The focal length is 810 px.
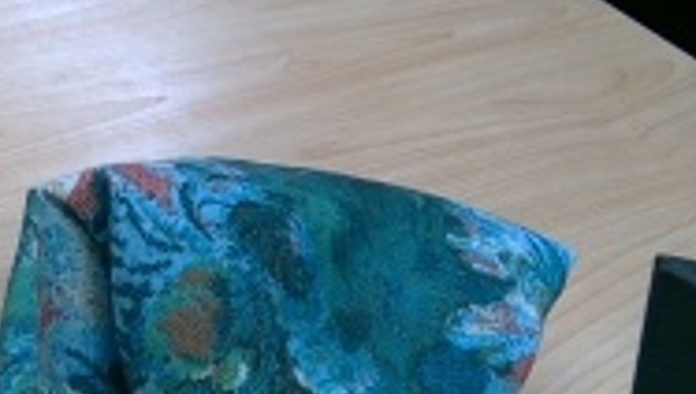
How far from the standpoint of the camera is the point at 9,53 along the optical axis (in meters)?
0.327

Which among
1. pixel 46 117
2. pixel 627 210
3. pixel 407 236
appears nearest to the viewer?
pixel 407 236

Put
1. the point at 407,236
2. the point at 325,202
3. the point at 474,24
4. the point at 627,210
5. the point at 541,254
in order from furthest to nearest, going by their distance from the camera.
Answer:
the point at 474,24 > the point at 627,210 > the point at 541,254 > the point at 407,236 > the point at 325,202

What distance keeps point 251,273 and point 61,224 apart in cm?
3.3

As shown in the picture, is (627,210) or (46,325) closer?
(46,325)

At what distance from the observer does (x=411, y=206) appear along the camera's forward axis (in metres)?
0.201

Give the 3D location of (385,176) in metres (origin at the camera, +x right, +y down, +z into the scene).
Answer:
(0.014, -0.008, 0.332)

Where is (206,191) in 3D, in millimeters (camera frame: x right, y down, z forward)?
(-26, -1, 143)

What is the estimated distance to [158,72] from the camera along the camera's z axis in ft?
1.132

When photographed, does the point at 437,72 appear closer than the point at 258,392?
No

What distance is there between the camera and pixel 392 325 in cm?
17.3

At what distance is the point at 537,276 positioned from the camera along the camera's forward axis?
0.691 feet

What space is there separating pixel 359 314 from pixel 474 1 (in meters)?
0.349

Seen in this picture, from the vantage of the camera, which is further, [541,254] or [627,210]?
[627,210]

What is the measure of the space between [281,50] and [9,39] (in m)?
0.124

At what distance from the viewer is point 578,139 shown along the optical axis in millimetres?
394

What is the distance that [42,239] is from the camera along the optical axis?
129 mm

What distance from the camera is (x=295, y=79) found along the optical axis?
37.0 centimetres

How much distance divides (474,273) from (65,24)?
244mm

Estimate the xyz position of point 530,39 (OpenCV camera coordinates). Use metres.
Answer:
(0.096, -0.085, 0.464)

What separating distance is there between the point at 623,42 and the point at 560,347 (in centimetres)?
25.8

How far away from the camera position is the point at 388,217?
7.50 inches

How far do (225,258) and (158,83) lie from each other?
21.9 centimetres
